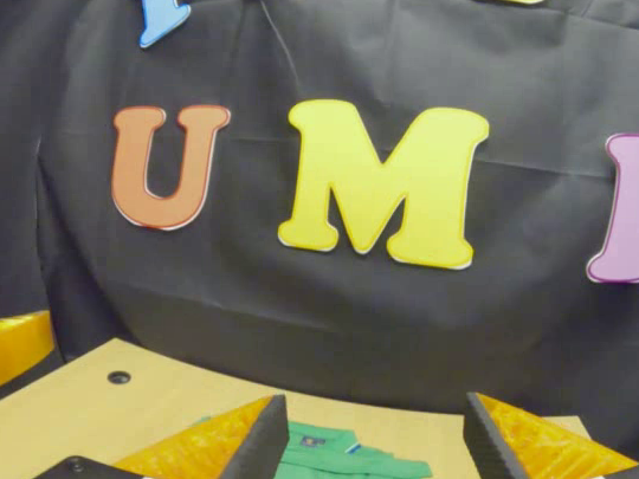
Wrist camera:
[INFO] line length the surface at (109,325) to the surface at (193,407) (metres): 0.38
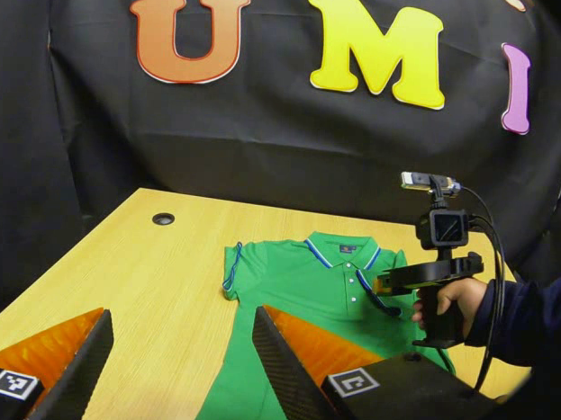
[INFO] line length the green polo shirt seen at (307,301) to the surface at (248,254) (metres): 0.17
